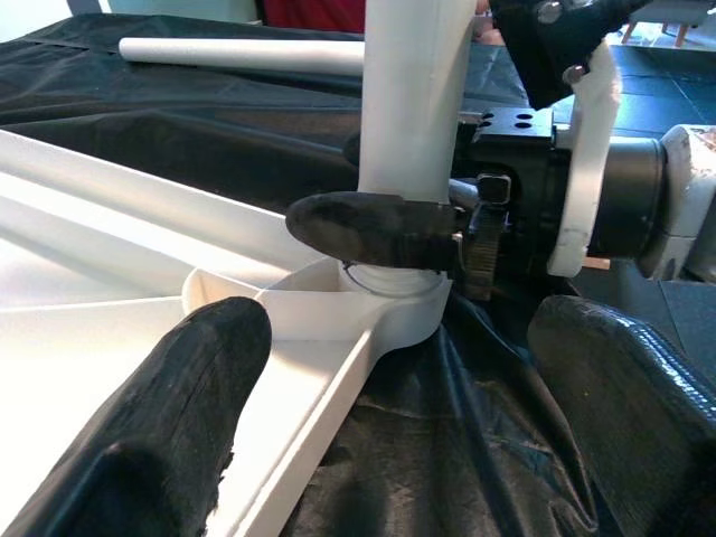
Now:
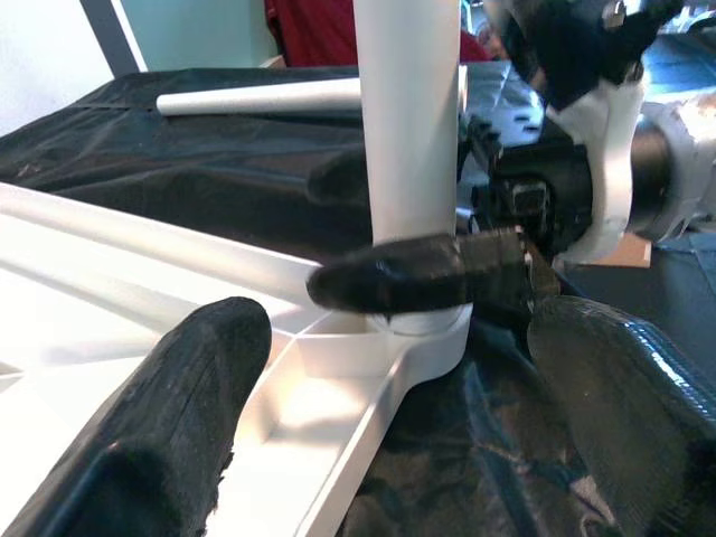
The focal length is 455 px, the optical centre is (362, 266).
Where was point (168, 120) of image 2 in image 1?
[131, 65]
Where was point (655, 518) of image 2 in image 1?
on the gripper
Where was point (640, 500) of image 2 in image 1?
on the gripper
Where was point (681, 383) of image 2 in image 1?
on the gripper
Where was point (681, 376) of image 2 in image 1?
on the gripper
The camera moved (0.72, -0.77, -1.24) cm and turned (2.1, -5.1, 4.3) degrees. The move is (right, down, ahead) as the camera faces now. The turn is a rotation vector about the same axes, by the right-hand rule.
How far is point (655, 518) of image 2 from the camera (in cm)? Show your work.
In image 1: it moves with the camera, so can't triangulate
Depth by eye ≈ 6.4 cm
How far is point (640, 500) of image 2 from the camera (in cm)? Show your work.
In image 1: it moves with the camera, so can't triangulate
Depth by eye ≈ 6.7 cm
